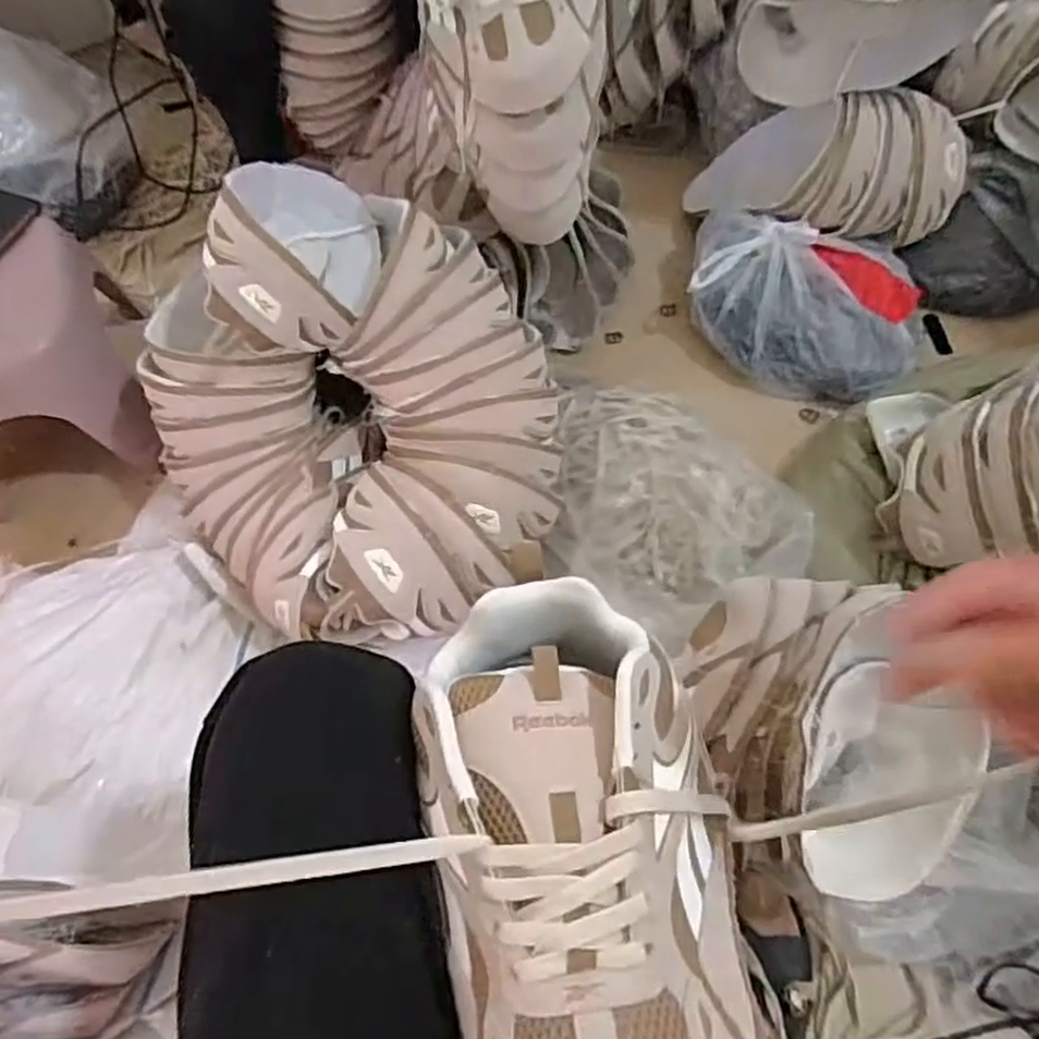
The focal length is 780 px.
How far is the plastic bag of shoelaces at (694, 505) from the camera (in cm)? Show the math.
Endpoints: (561, 413), (806, 572)
Actual size ≈ 29.5 cm
Apparent size = √((806 − 561)² + (572 − 413)²) = 292 px
Depth = focal length × actual size ÷ apparent size = 780 × 29.5 ÷ 292 = 78.8 cm
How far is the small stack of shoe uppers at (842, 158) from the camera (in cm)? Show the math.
Endpoints: (714, 158), (959, 198)
Actual size ≈ 29.6 cm
Apparent size = √((959 − 714)² + (198 − 158)²) = 248 px
Depth = focal length × actual size ÷ apparent size = 780 × 29.6 ÷ 248 = 93.1 cm
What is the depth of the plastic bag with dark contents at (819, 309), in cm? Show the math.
Endpoints: (689, 306), (919, 306)
Actual size ≈ 26.7 cm
Apparent size = 919 − 689 = 230 px
Depth = focal length × actual size ÷ apparent size = 780 × 26.7 ÷ 230 = 90.5 cm
